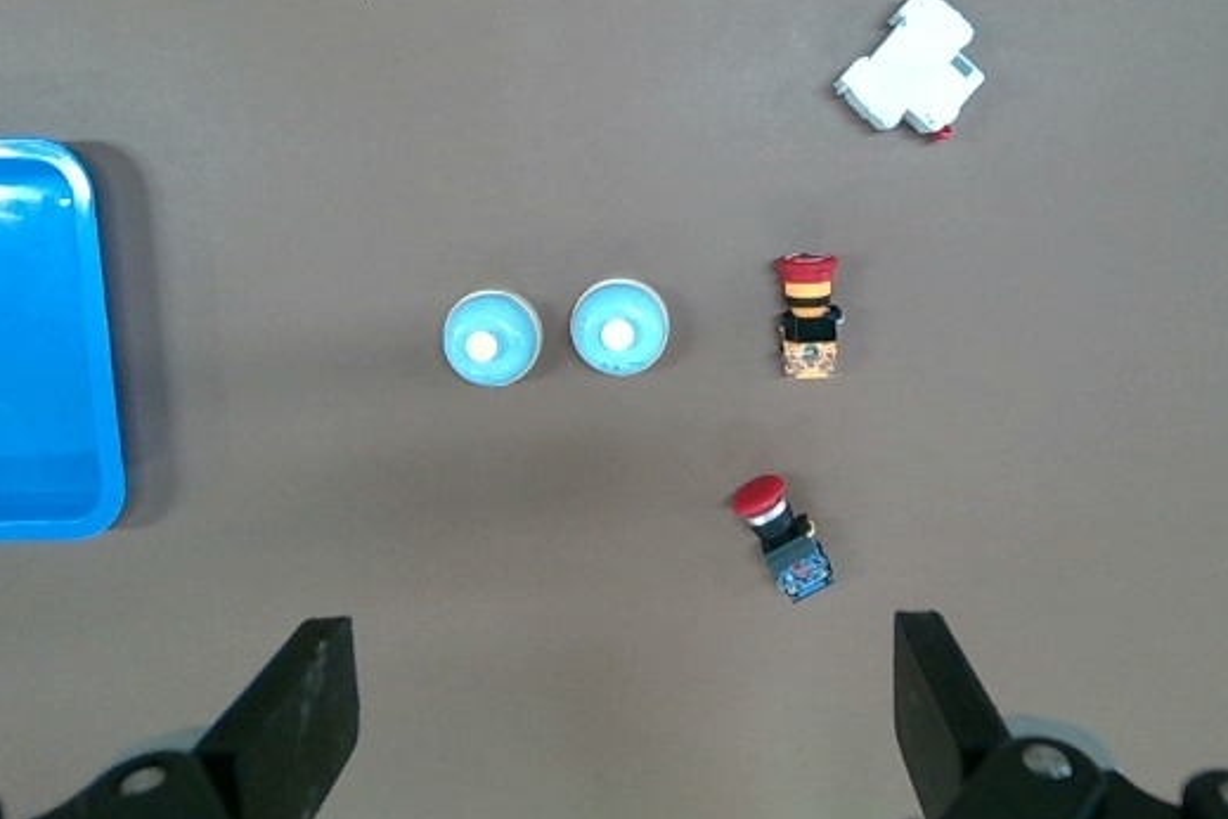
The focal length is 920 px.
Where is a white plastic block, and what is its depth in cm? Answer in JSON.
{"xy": [919, 79], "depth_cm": 55.2}
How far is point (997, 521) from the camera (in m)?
0.619
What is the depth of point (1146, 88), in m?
0.580
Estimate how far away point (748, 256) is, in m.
0.601
